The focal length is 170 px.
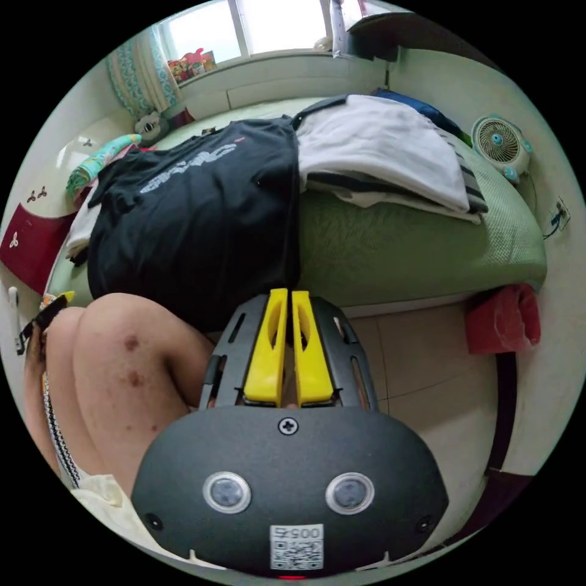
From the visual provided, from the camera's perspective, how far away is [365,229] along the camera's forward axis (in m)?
0.175

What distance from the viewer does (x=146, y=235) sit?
209mm

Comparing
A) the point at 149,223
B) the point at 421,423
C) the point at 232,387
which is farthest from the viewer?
the point at 421,423

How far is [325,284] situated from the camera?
0.201 meters

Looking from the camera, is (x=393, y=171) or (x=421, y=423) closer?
(x=393, y=171)

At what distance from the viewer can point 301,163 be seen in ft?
0.486

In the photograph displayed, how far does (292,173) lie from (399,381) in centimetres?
68.7

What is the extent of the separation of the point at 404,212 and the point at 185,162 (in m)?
0.511

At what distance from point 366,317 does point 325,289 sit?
1.607ft

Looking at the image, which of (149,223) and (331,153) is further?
(149,223)

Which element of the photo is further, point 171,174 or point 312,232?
point 171,174

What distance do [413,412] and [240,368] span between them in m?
0.731

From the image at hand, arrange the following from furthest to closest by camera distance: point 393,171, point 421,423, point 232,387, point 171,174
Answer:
point 421,423, point 171,174, point 393,171, point 232,387

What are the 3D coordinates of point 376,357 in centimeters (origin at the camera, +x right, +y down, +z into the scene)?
(29.7, 22.1, 56.1)

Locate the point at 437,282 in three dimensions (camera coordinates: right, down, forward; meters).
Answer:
(0.204, -0.020, 0.194)

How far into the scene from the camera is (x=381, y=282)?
19.7cm

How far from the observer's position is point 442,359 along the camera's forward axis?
0.517m

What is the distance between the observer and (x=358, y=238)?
0.178 metres

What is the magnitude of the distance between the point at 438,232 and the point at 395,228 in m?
0.072

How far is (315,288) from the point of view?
20.5 cm

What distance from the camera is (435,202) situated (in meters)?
0.151

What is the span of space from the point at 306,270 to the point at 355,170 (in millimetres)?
120

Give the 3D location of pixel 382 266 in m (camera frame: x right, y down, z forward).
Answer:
(0.104, -0.036, 0.187)
